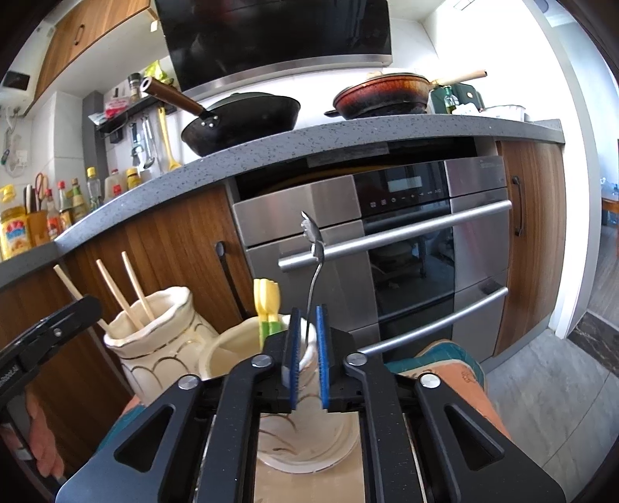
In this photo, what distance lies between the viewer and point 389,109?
1.792ft

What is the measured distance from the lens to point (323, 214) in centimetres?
38.5

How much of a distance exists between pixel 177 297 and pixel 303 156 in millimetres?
270

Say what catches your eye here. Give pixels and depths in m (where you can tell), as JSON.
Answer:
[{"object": "metal spoon", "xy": [314, 248]}, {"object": "steel oven", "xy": [406, 248], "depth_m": 0.418}]

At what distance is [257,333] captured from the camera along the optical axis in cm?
16.9

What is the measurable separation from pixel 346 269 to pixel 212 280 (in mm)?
237

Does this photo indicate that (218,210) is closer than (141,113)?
Yes

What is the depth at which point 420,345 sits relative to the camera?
453 mm

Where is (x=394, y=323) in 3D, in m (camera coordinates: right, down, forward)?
(0.178, 0.143, 0.467)

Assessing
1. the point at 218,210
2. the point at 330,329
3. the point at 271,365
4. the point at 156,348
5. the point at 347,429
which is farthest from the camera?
the point at 218,210

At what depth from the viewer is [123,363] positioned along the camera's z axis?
120mm

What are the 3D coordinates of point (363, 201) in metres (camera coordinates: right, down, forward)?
(0.091, -0.091, 0.388)

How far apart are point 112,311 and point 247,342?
1.510 ft

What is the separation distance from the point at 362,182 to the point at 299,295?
22.4 cm

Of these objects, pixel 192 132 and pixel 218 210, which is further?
pixel 192 132

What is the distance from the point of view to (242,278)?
0.397 metres

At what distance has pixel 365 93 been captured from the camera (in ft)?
1.726

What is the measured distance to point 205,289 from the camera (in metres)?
0.397
